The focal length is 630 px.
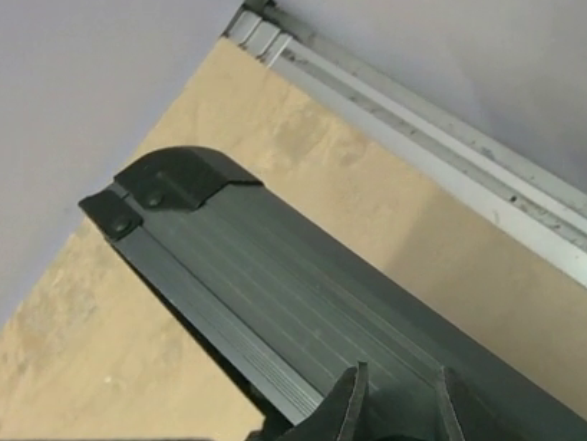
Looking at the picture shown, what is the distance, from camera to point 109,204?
224 mm

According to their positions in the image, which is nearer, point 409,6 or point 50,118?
point 409,6

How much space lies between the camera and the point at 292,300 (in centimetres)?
17.9

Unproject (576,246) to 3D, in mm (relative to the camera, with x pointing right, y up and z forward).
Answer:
(186, -17, 385)

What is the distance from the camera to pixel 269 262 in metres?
0.192

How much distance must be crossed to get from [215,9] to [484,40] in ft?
1.132

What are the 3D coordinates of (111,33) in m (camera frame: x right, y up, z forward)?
(-0.149, 0.157, 0.561)

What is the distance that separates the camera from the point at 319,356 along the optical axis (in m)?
0.163

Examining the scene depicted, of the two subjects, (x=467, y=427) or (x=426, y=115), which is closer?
(x=467, y=427)

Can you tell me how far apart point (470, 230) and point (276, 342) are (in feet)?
0.887

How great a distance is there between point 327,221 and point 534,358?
18.4 cm

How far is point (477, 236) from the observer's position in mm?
405

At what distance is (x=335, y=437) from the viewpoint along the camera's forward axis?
93mm

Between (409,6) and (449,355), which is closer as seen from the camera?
(449,355)

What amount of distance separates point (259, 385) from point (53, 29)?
0.455 m

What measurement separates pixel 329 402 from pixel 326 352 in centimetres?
5.5

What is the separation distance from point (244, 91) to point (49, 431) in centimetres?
33.2

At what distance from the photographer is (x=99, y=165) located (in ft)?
2.026

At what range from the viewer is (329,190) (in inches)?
19.00

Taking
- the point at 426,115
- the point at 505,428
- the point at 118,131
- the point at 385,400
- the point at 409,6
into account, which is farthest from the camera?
the point at 118,131

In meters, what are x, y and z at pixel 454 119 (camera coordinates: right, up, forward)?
(0.126, 0.079, 0.476)

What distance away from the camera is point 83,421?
21.62 inches

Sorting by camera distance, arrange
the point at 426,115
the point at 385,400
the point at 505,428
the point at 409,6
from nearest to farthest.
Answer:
1. the point at 505,428
2. the point at 385,400
3. the point at 409,6
4. the point at 426,115
